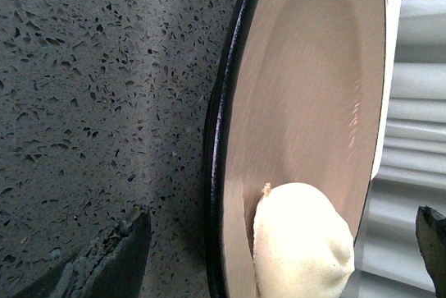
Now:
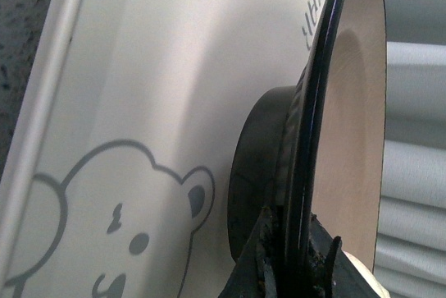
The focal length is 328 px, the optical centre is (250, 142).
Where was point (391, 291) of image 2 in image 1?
[439, 153]
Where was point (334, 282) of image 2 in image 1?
on the gripper
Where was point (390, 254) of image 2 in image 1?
[437, 132]
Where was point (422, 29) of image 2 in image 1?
out of view
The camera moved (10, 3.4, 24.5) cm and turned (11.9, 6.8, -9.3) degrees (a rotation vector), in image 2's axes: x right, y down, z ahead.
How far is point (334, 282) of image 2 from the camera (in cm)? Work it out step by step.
Match in image 1: it moves with the camera, so can't triangulate
Depth ≈ 6.8 cm
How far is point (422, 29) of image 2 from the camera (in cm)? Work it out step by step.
Match in image 1: out of view, so can't triangulate
Depth ≈ 38.3 cm
